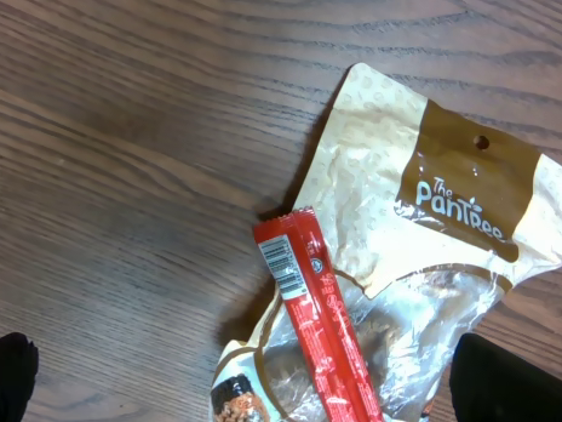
Q1. If the gripper must move toward the beige snack pouch, should it shift left or right in the camera image?
A1. Right.

Q2. As a diptych made by cutting this image in two, which panel omits the brown header, right or left?
A2. Left.

